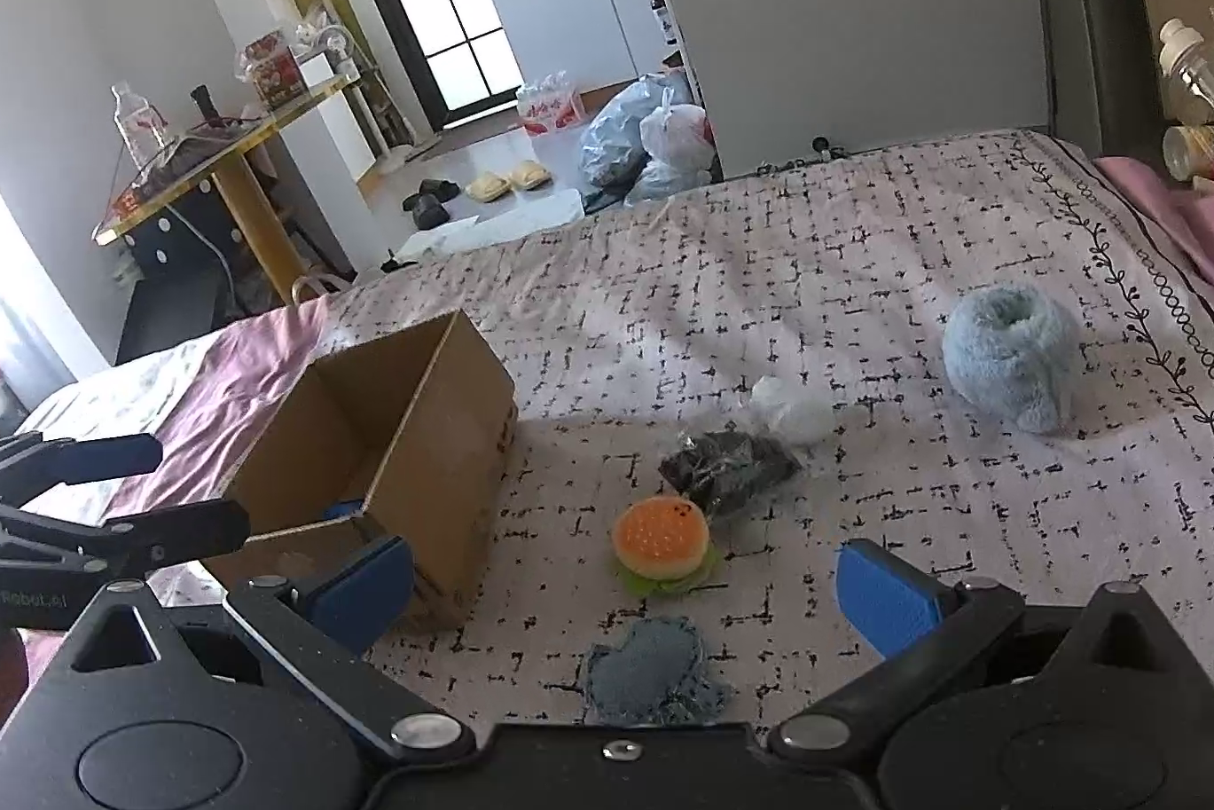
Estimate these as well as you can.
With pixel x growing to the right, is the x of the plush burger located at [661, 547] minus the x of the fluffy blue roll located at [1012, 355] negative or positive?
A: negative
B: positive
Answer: A
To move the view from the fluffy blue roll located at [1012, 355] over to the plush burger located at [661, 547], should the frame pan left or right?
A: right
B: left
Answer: B
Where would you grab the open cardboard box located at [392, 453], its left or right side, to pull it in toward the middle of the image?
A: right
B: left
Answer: A
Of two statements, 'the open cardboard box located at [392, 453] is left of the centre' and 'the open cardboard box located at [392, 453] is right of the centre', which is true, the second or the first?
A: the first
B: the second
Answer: A
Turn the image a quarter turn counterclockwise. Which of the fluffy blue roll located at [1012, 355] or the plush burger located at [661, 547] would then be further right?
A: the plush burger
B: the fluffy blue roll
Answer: A
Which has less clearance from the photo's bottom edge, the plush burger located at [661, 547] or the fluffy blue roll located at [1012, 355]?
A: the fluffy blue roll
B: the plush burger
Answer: B
